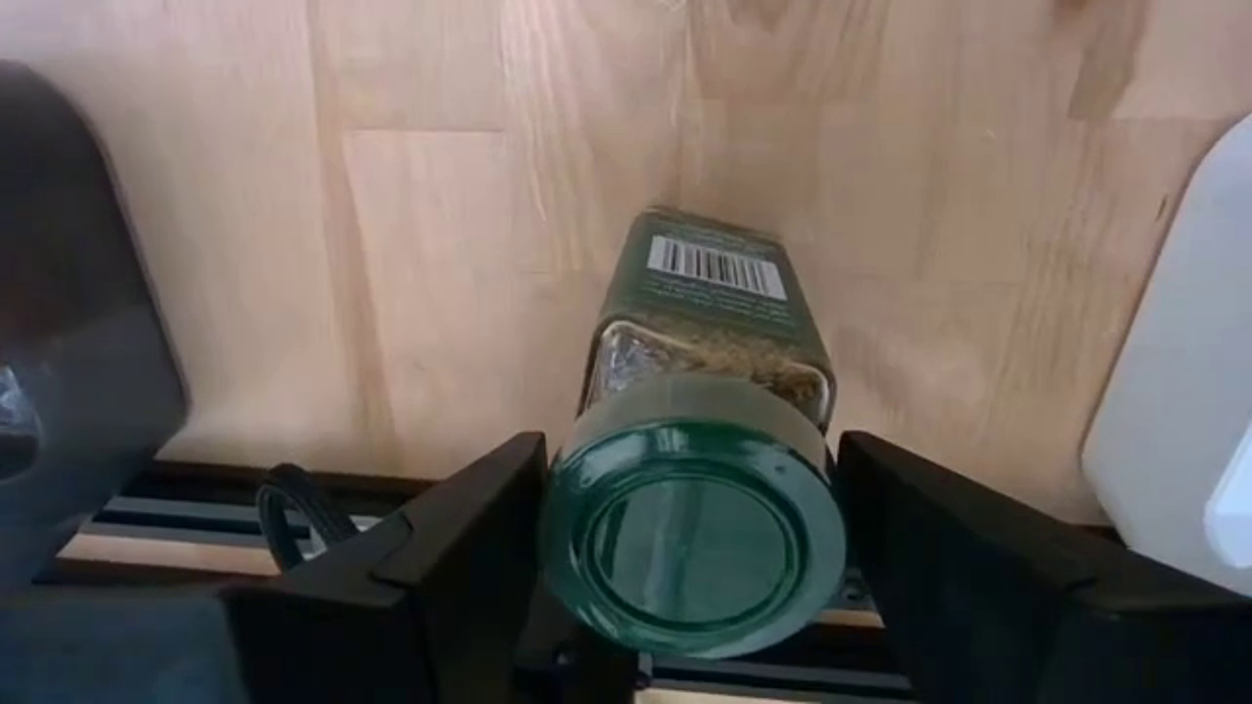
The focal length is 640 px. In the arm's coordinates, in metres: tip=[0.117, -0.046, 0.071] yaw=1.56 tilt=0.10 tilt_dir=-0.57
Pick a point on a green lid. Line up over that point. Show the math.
Green lid: pixel (589, 513)
Spot straight below the gripper: (689, 469)
Error right in the picture ~ -0.014 m
Error up in the picture ~ 0.008 m (measured in the arm's xy plane; from this camera angle, the point appears below the landing spot)
Picture right, in the arm's axes = (cos(yaw), sin(yaw)) = (cos(1.56), sin(1.56)) = (0.011, 1.000)
Picture up, in the arm's axes = (-sin(yaw), cos(yaw)) = (-1.000, 0.011)
Move = error right * picture right + error up * picture up = -0.014 * (0.011, 1.000) + 0.008 * (-1.000, 0.011) = (-0.008, -0.014) m
Goal = tip + move = (0.117, -0.046) + (-0.008, -0.014) = (0.109, -0.060) m
Distance to move = sqrt((-0.008)**2 + (-0.014)**2) = 0.016 m
Lined up before moving (within 0.02 m)? 0.016 < 0.02, so yes
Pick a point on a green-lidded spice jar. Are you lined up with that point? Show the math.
Green-lidded spice jar: pixel (689, 513)
Spot straight below the gripper: (689, 469)
Error right in the picture ~ 0.000 m
Error up in the picture ~ 0.009 m (measured in the arm's xy plane; from this camera angle, the point appears below the landing spot)
Picture right, in the arm's axes = (cos(yaw), sin(yaw)) = (cos(1.56), sin(1.56)) = (0.011, 1.000)
Picture up, in the arm's axes = (-sin(yaw), cos(yaw)) = (-1.000, 0.011)
Move = error right * picture right + error up * picture up = 0.000 * (0.011, 1.000) + 0.009 * (-1.000, 0.011) = (-0.009, 0.000) m
Goal = tip + move = (0.117, -0.046) + (-0.009, 0.000) = (0.108, -0.046) m
Distance to move = sqrt((-0.009)**2 + 0.000**2) = 0.009 m
Lined up (within 0.02 m)? 0.009 < 0.02, so yes
